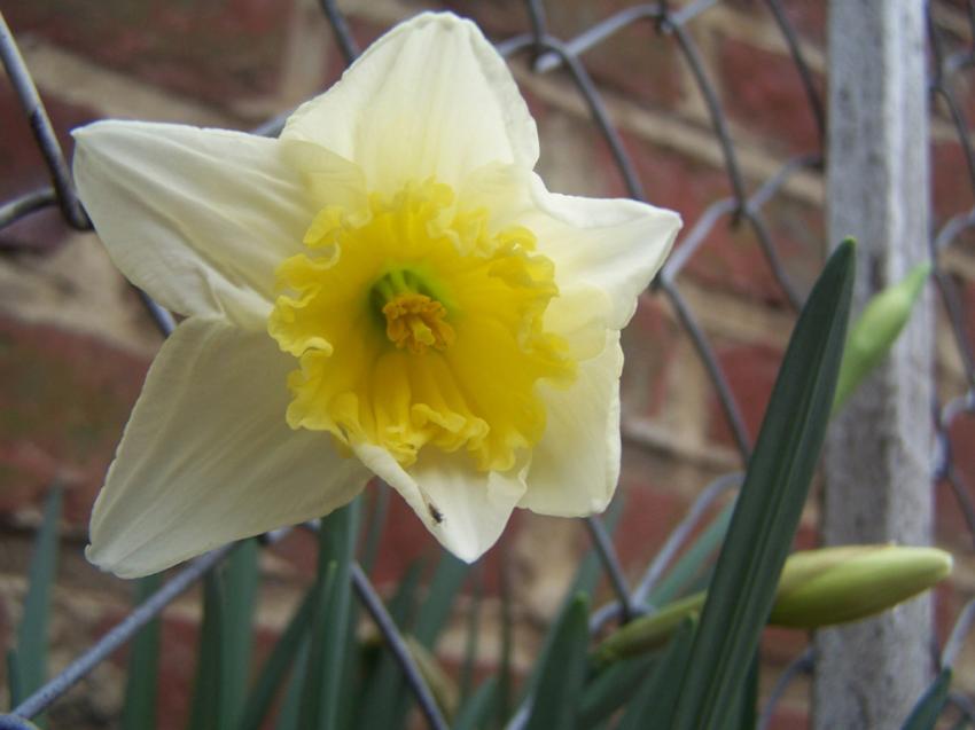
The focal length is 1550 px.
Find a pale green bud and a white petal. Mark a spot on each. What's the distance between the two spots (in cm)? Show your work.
Pale green bud: pixel (808, 593), depth ≈ 26.9 cm
White petal: pixel (211, 456), depth ≈ 22.8 cm
Offset across the image ≈ 10.0 cm
Depth offset = 26.9 - 22.8 = 4.1 cm
Straight-line distance = √(offset across the image² + depth offset²) = √(10.0² + 4.1²) = 10.8 cm
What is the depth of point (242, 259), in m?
0.23
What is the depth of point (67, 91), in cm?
39.6
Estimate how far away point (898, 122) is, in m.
0.39
